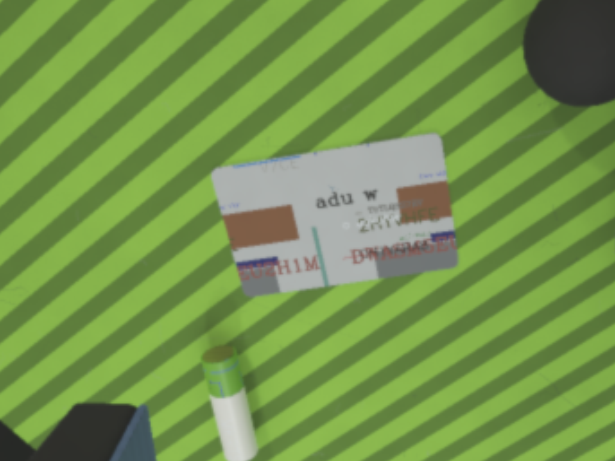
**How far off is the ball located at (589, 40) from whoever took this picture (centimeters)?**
21.0 cm

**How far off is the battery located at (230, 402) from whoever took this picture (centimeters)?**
30.3 cm

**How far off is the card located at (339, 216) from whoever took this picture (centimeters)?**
28.1 cm

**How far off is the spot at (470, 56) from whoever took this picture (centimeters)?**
25.4 cm

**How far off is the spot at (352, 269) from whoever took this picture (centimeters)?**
28.8 cm

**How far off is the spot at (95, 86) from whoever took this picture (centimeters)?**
27.4 cm

